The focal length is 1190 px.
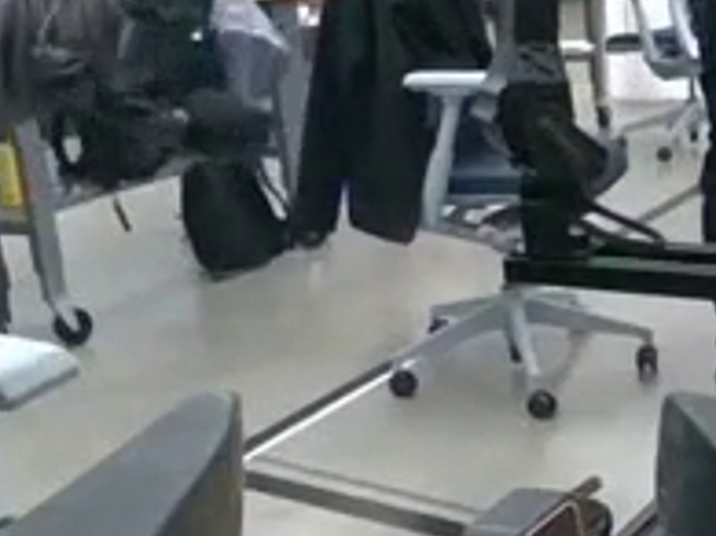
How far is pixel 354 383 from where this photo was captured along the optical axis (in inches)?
124.49

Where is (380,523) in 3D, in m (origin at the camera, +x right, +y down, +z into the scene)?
(0.044, 0.511, 2.410)

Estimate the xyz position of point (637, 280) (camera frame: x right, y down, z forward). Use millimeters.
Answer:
(206, 9, 881)

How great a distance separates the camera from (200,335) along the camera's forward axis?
3.71 m

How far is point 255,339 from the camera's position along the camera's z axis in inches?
142.20

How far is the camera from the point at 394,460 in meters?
2.72

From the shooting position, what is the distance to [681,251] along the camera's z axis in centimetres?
88.6

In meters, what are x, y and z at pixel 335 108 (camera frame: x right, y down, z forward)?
(-0.057, -0.407, 3.025)

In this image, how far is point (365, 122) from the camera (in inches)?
115.57

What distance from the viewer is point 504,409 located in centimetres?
294.2

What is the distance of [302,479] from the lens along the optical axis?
2.69 metres

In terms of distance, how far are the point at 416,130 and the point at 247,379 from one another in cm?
89.1

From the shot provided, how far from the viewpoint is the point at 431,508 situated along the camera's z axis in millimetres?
2463

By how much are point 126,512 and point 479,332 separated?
10.970ft
